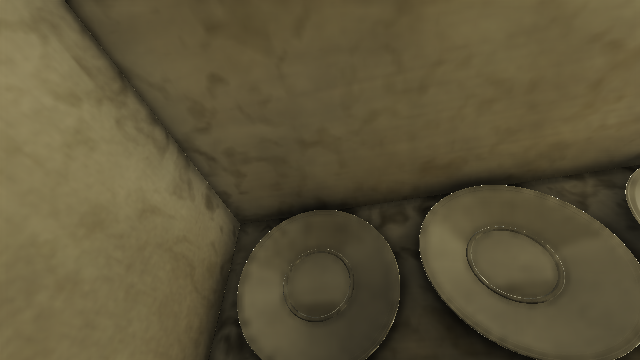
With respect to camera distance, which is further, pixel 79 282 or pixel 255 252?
pixel 255 252

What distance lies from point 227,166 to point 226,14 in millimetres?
133

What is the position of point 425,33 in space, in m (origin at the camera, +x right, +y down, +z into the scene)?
(0.070, -0.097, 0.170)

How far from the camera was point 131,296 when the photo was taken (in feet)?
0.542

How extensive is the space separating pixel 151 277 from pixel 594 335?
11.88 inches

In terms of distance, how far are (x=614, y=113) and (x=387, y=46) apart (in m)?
0.208

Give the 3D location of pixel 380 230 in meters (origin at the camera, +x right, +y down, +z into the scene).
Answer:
(0.065, 0.054, 0.274)

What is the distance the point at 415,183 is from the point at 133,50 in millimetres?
265

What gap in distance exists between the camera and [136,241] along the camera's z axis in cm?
17.5

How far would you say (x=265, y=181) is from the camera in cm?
26.8

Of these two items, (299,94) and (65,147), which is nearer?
(65,147)

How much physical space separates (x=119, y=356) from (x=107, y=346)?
1.1cm

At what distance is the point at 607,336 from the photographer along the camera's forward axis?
16.6 cm

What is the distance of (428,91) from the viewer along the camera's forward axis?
7.84 inches

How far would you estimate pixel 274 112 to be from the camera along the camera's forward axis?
0.690 ft

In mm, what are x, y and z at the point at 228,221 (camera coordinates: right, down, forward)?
(-106, 48, 297)

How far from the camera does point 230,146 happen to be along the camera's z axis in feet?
0.770

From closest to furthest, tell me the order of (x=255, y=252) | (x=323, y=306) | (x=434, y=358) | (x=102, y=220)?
(x=102, y=220) < (x=434, y=358) < (x=323, y=306) < (x=255, y=252)

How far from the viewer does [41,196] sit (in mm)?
127

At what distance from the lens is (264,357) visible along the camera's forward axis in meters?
0.199

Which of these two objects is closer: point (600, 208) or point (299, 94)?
point (299, 94)

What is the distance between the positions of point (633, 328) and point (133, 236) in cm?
33.1

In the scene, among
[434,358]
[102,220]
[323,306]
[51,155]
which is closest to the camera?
[51,155]
